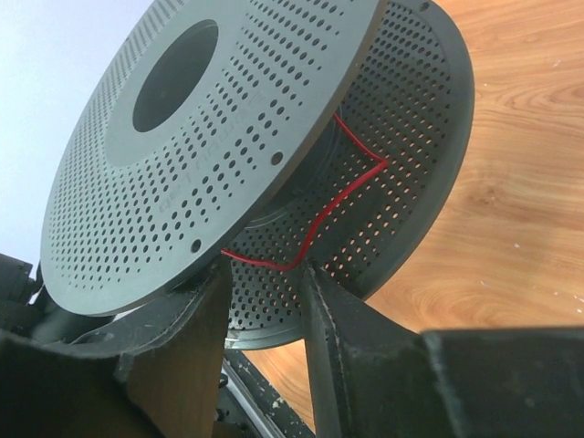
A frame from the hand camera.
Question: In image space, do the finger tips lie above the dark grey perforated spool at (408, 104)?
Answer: No.

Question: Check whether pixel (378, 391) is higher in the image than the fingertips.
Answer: No.

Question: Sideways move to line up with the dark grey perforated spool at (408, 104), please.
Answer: Right by 5.4 cm.

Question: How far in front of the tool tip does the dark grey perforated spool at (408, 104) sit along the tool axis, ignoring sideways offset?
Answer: 4.7 cm.

